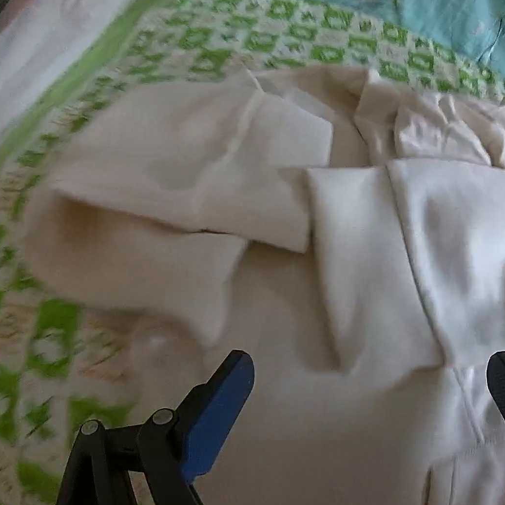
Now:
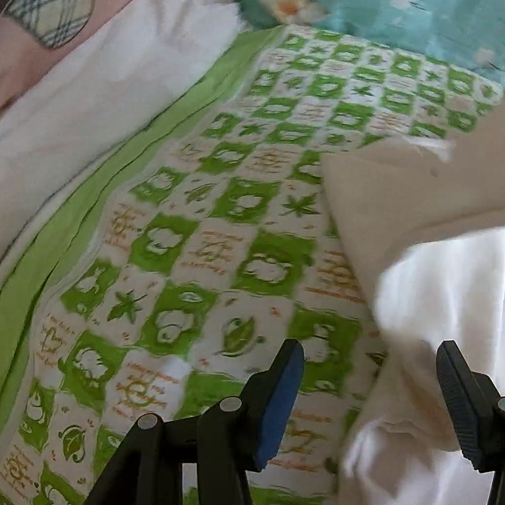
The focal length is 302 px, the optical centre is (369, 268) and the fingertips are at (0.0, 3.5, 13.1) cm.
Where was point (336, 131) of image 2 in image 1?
[191, 76]
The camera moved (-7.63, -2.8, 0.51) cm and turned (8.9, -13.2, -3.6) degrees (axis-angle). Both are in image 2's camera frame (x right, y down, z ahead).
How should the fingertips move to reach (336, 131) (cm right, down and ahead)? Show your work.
Match in image 1: (191, 76)
Lens distortion: too large to triangulate
Estimated depth ~ 27.1 cm
Right of the camera ~ -3.2 cm
Down from the camera ~ -13.3 cm
From the fingertips = (right, down, depth) - fingertips = (-3.2, -13.3, 27.1) - (0.0, 3.5, 13.1) = (-3.2, -16.8, 14.0) cm
Between the fingers? no
